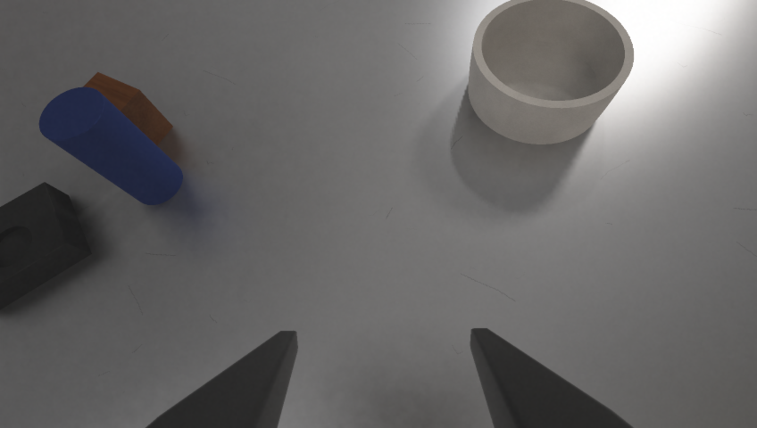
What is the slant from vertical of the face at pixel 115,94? approx. 90 degrees
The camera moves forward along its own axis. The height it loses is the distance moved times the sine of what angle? approx. 65 degrees
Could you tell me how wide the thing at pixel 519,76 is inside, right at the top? approx. 7.8 cm
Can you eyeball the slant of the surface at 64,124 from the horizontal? approx. 0 degrees
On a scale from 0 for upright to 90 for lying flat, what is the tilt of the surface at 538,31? approx. 3 degrees
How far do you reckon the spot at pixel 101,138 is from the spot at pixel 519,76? approx. 24.2 cm
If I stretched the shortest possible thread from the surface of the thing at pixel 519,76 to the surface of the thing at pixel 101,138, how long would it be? approx. 19.1 cm
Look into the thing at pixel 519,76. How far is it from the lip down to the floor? approx. 3.1 cm
